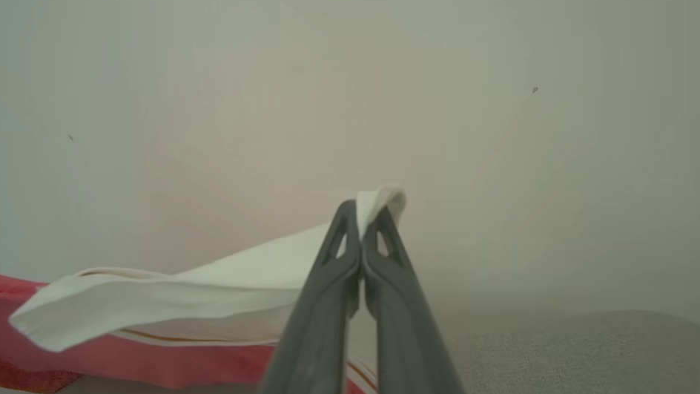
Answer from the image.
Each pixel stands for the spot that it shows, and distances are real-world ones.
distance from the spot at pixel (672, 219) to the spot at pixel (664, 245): 3.5cm
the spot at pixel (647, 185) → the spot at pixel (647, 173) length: 1.5cm
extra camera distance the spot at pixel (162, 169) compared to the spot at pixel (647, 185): 10.2cm
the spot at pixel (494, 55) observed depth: 38.1cm
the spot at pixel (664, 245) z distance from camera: 40.9cm
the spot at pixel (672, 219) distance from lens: 39.8cm
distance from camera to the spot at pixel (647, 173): 38.8cm
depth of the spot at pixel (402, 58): 40.0cm
